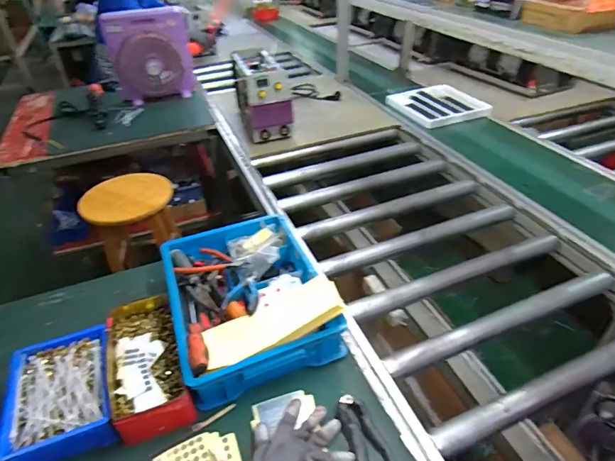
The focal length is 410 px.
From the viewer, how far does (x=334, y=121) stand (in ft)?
5.361

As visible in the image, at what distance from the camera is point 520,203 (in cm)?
115.9

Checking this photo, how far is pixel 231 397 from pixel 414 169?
95.0 cm

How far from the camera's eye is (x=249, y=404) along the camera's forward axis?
668 millimetres

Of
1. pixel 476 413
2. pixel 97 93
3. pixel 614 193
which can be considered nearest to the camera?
pixel 476 413

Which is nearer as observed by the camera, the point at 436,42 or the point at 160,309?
the point at 160,309

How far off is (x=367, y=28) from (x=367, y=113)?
1.279 meters

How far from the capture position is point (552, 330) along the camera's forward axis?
1.729m

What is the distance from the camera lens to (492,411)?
690 mm

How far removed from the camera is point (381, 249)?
1.030m

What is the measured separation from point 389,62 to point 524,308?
171.5 centimetres

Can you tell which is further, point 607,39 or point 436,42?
point 436,42

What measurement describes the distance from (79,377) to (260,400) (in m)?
0.295

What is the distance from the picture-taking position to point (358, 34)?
8.490 feet

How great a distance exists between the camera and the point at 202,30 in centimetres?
227.2

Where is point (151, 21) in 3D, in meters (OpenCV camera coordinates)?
(-0.629, -0.844, 1.641)

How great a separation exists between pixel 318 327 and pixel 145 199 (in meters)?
0.890

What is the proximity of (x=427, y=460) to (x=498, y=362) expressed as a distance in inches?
48.35

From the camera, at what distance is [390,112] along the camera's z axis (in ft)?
5.472

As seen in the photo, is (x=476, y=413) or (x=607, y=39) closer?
(x=476, y=413)

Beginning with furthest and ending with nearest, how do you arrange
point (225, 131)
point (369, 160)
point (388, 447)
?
point (225, 131), point (369, 160), point (388, 447)

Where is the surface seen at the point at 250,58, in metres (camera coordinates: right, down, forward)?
(-0.221, -0.666, 1.572)

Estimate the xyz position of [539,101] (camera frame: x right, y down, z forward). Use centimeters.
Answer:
(96.1, -53.7, 168.5)
